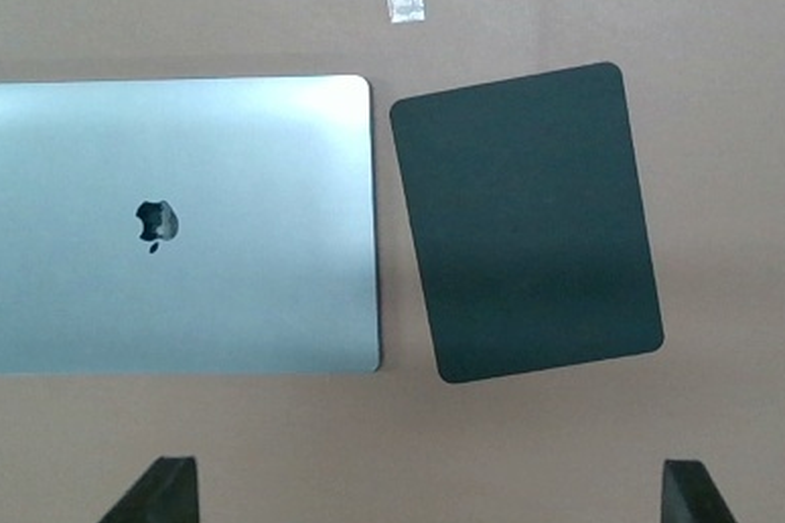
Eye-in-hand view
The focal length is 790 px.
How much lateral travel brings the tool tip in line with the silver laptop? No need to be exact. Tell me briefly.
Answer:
Best guess: 221 millimetres to the left.
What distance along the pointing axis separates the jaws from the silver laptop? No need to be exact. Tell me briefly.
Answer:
About 389 millimetres, forward only.
